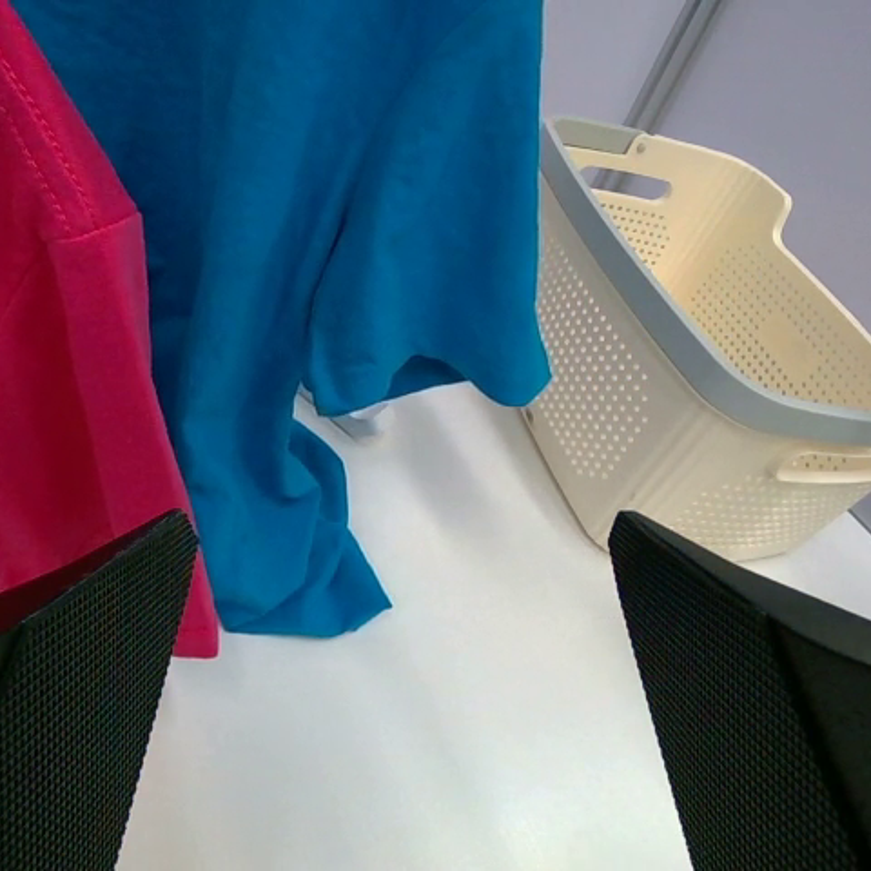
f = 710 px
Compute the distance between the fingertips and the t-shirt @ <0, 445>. 18 centimeters.
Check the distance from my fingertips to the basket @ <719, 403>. 33 centimeters.
